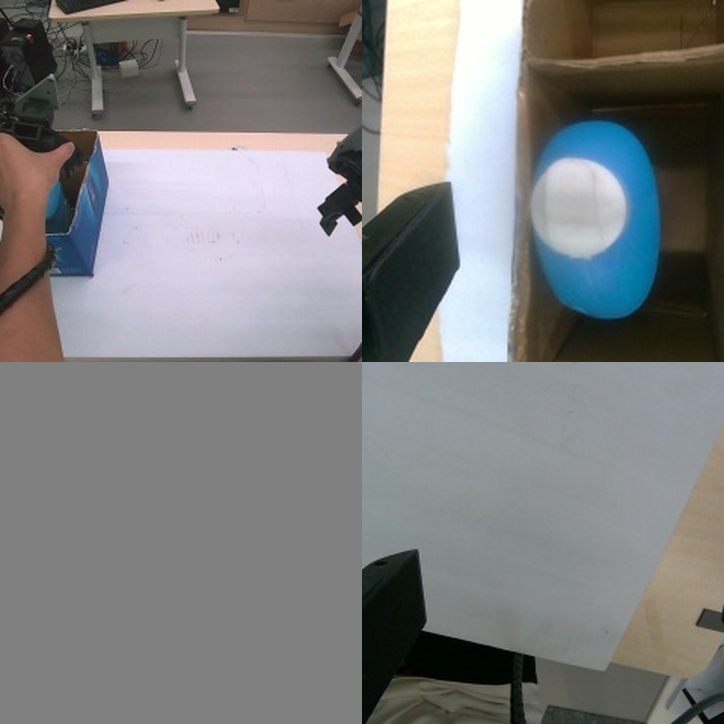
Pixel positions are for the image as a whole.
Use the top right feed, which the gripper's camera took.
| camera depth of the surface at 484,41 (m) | 0.364 |
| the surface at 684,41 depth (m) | 0.274 |
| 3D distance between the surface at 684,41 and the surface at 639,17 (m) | 0.038 |
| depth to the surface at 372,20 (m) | 1.191 |
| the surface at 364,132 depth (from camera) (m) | 1.224 |
